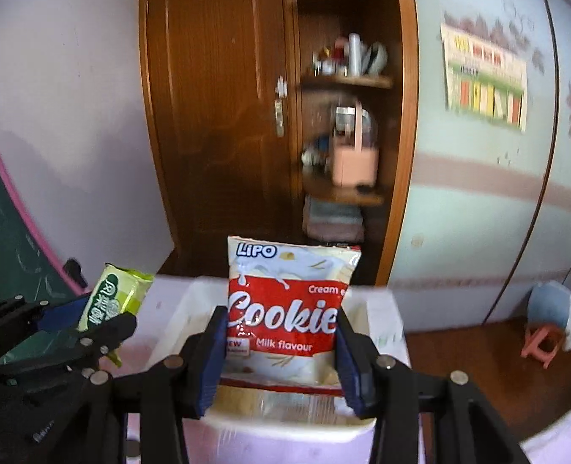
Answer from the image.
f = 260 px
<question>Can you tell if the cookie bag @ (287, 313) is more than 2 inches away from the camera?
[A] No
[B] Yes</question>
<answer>[B]</answer>
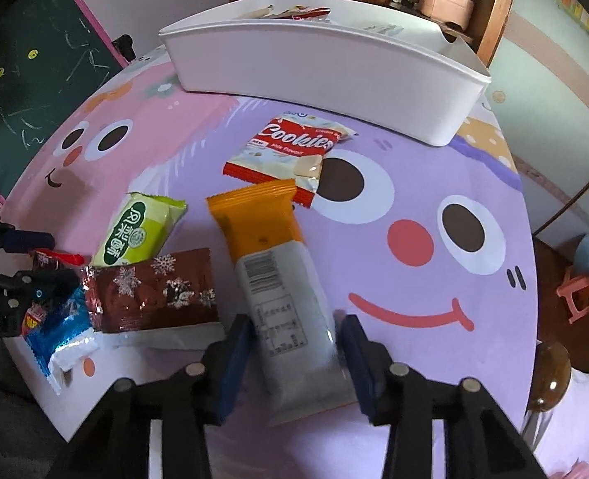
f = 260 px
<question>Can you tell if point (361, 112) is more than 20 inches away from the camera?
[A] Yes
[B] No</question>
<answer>[B]</answer>
